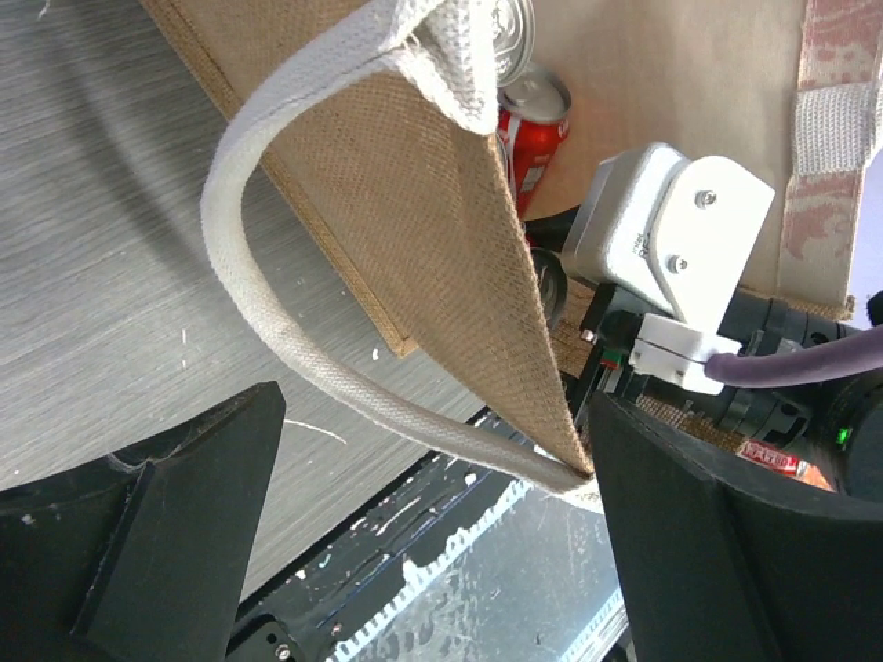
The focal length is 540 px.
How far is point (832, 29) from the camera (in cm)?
23.9
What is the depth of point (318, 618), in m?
0.441
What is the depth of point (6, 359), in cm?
26.5
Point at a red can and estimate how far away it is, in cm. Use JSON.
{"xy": [534, 102], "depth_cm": 30.9}
